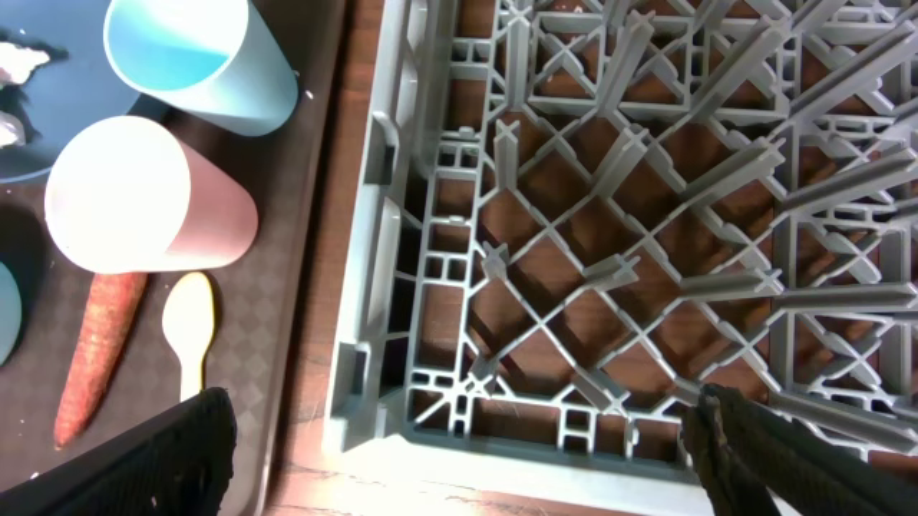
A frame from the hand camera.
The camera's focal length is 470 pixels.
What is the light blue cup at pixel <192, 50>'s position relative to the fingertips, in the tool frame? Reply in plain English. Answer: 15.4 cm to the left, 6.8 cm up and 22.2 cm forward, gripper frame.
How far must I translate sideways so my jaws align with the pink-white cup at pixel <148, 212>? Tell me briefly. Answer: Close to 14.7 cm to the left.
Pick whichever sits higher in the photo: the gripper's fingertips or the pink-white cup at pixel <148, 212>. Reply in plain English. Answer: The pink-white cup at pixel <148, 212> is higher in the photo.
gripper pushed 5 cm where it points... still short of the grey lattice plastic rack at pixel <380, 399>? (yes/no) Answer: yes
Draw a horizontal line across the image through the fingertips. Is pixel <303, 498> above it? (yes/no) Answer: No.
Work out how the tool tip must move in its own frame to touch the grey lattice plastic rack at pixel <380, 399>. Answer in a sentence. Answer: Move the gripper 3.7 cm to the left, 8.8 cm down and 10.7 cm forward.
